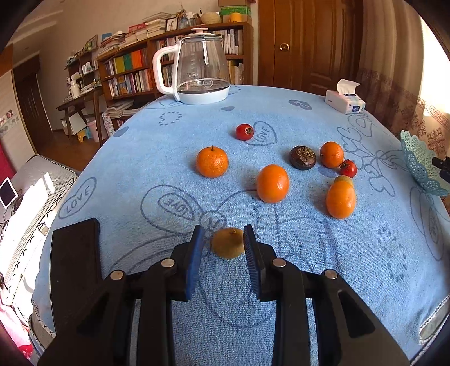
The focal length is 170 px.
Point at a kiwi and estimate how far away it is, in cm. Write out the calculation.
Location: (228, 242)
Endpoints: (225, 227), (228, 259)
Apparent size = √((228 - 225)² + (259 - 227)²) = 32 px
Physical size ≈ 2.7 cm
Distance = focal length · physical size / apparent size = 170 · 2.7 / 32 = 14.3 cm
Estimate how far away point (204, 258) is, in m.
0.14
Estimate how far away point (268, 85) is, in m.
1.21
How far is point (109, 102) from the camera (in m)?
1.51
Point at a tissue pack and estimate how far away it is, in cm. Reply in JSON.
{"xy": [344, 98], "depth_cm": 37.3}
